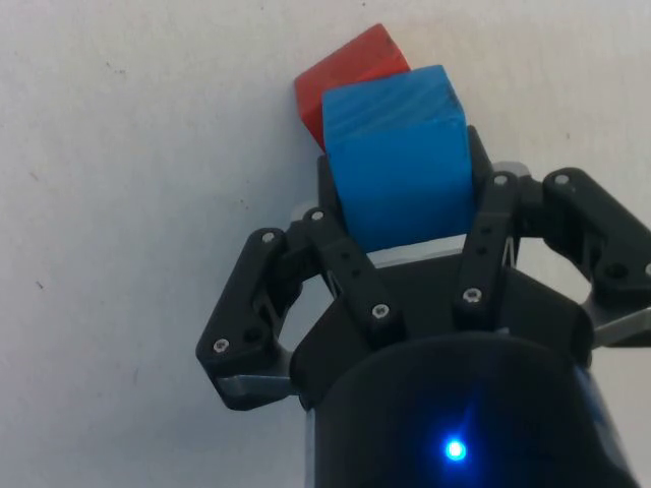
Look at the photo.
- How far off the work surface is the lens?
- About 29.6 centimeters.
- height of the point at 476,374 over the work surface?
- About 21.6 centimeters.
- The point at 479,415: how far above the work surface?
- About 22.5 centimeters.
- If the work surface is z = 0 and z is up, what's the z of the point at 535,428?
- About 22.9 centimeters.
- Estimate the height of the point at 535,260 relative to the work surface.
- About 0.0 centimeters.
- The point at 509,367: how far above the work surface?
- About 21.6 centimeters.
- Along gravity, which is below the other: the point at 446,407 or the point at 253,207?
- The point at 253,207.
